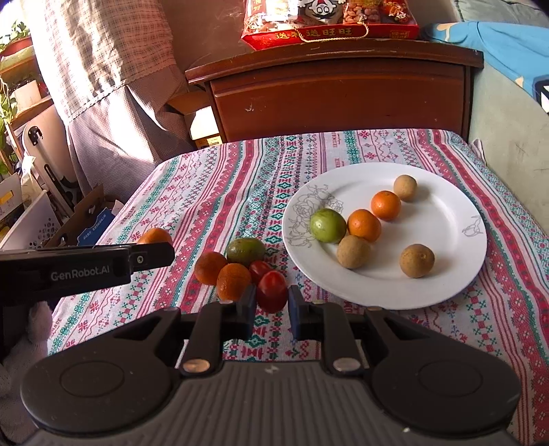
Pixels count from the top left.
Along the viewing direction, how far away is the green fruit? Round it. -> 21 cm
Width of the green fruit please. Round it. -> 3 cm
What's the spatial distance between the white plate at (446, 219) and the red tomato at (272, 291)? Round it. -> 20 cm
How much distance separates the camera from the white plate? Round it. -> 21 cm
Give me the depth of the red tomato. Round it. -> 13 cm
